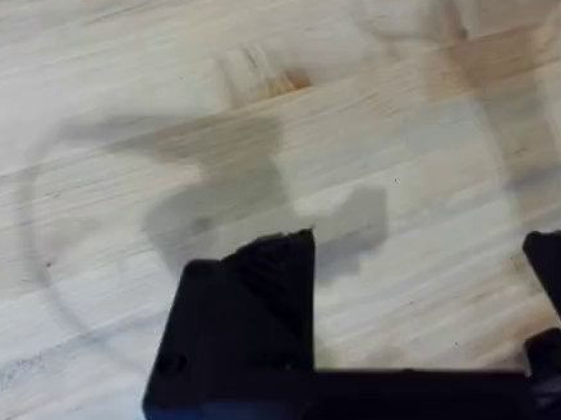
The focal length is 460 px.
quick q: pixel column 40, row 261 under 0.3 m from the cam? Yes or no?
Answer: no
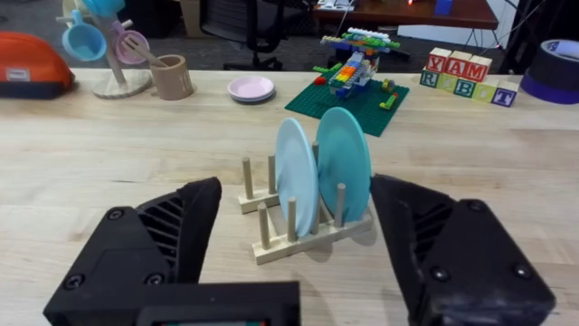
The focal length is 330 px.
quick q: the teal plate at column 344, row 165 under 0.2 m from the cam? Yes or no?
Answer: no
